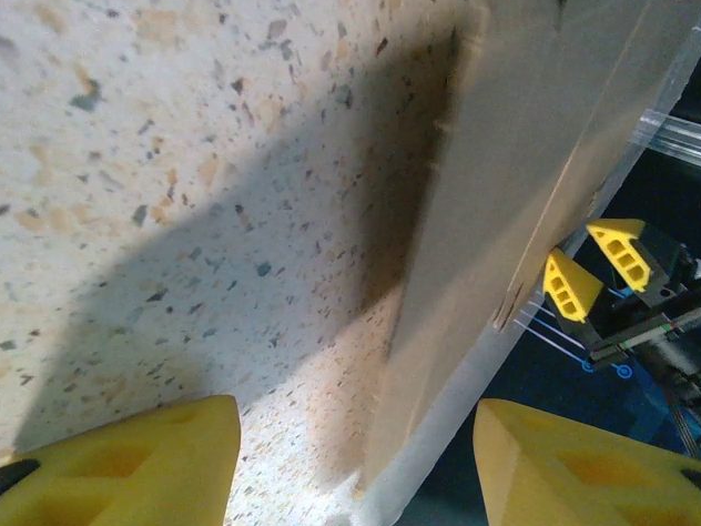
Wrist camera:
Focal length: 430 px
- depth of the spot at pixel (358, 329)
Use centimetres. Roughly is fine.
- That's 14 cm.
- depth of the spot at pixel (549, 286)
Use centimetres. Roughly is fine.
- That's 37 cm.
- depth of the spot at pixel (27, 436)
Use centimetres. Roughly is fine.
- That's 6 cm.
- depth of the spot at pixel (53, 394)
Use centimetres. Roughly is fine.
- That's 6 cm.
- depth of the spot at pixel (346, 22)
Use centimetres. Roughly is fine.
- That's 7 cm.
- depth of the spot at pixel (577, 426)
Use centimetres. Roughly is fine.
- That's 8 cm.
